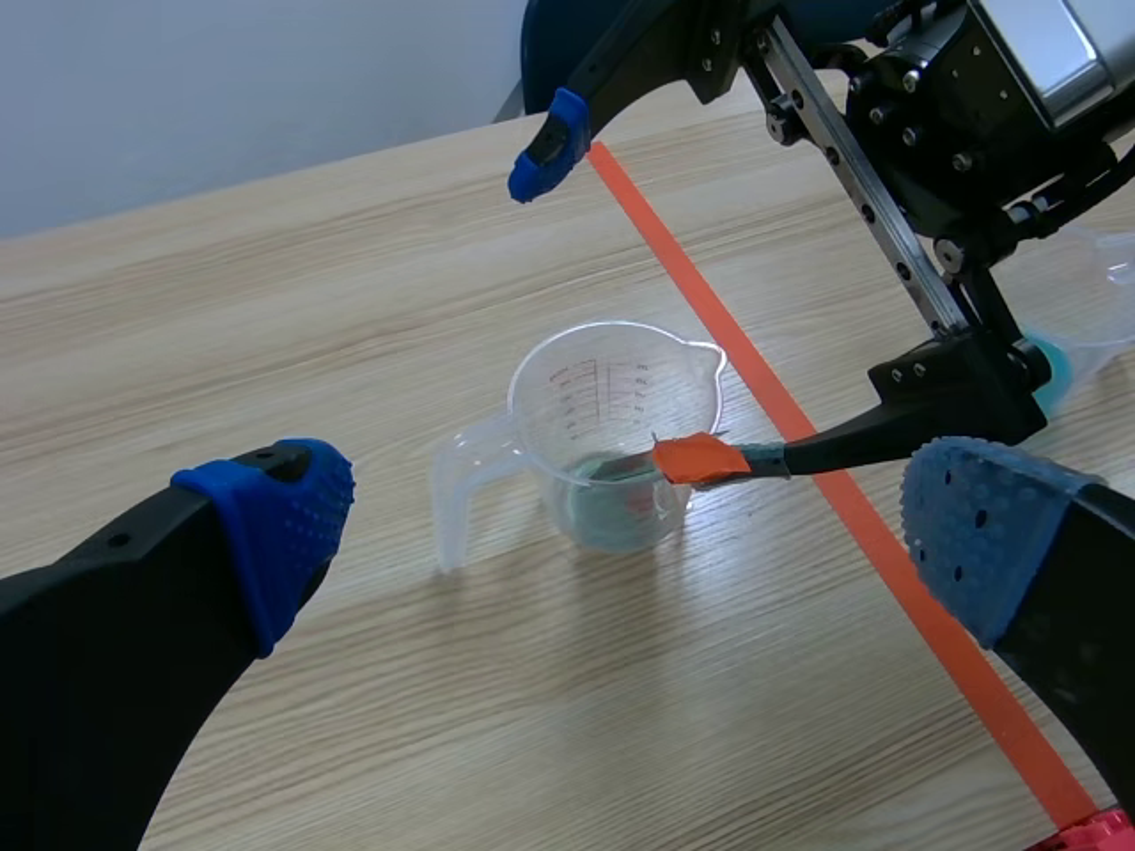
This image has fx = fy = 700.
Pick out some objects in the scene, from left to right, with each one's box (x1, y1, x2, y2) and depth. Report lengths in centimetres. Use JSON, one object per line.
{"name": "clear plastic measuring cup", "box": [431, 321, 725, 571], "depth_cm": 35.7}
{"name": "orange tape strip", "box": [589, 144, 1096, 828], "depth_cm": 30.0}
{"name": "clear plastic measuring cup", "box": [998, 227, 1135, 417], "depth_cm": 37.5}

